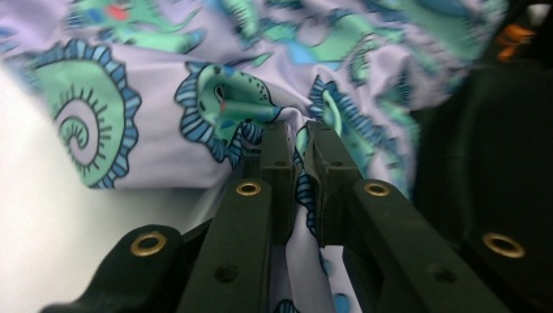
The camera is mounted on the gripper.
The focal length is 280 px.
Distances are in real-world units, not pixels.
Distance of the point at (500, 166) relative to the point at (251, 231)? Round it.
roughly 20 cm

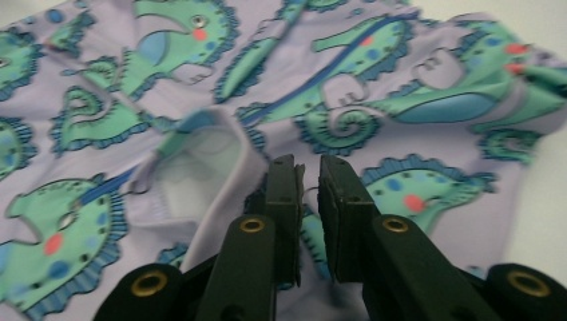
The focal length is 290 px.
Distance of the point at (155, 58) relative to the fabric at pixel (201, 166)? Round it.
roughly 8 cm

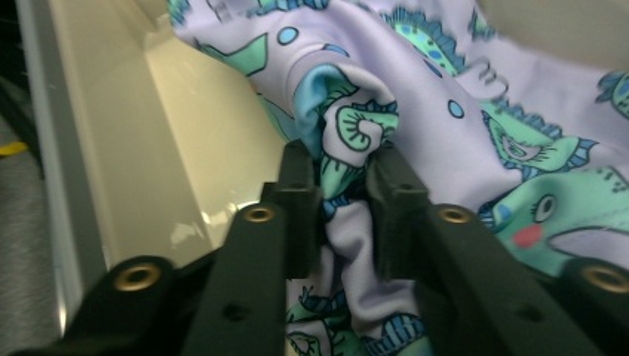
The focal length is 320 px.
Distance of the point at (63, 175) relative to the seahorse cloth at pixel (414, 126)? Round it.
roughly 11 cm

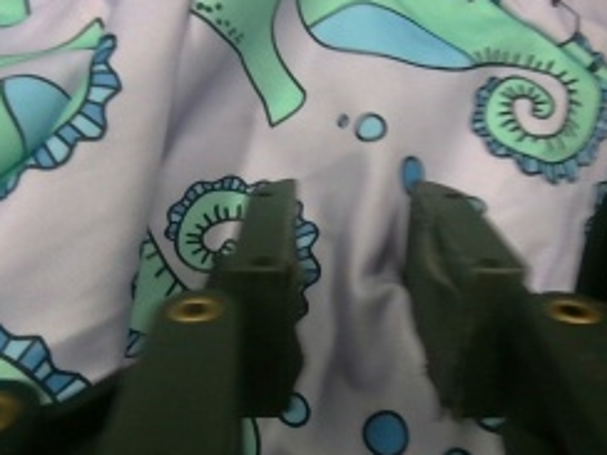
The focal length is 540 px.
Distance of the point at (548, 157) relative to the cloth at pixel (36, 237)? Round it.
roughly 11 cm

